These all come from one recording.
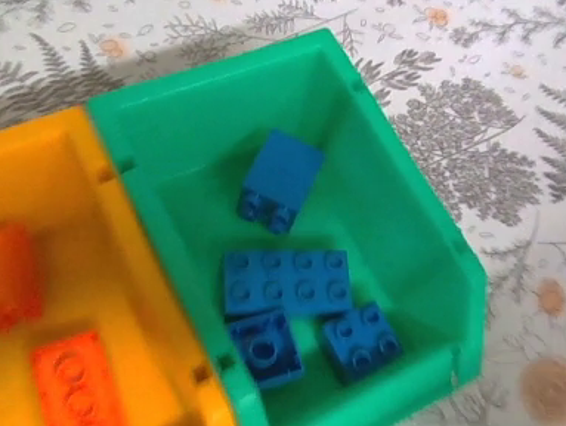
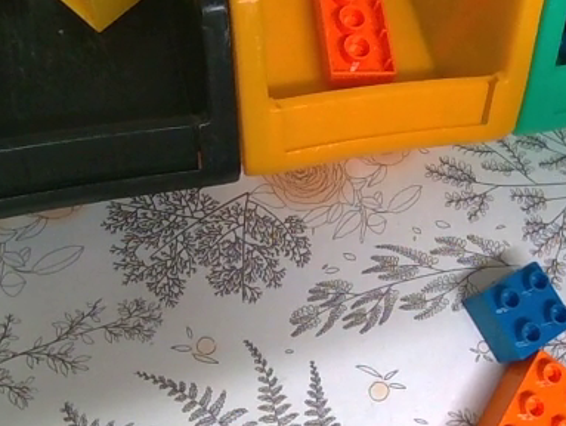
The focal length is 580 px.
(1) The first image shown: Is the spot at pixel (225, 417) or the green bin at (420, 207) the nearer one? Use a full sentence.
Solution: Depth-wise, of the spot at pixel (225, 417) and the green bin at (420, 207), the nearer is the spot at pixel (225, 417).
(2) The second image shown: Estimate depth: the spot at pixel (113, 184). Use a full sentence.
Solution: The camera sees the spot at pixel (113, 184) at a depth of 21.3 centimetres.
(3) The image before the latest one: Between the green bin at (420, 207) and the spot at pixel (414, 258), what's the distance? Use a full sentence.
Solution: The segment joining the green bin at (420, 207) and the spot at pixel (414, 258) has a length of 3.1 centimetres.
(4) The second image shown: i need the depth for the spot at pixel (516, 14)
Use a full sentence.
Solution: Seen from the camera, the spot at pixel (516, 14) lies at a depth of 22.2 centimetres.
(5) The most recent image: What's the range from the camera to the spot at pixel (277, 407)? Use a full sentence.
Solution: The range from the camera to the spot at pixel (277, 407) is 22.6 centimetres.
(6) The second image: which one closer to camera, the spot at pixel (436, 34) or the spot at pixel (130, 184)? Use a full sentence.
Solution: Between the spot at pixel (130, 184) and the spot at pixel (436, 34), the nearer to the camera turns out to be the spot at pixel (130, 184).
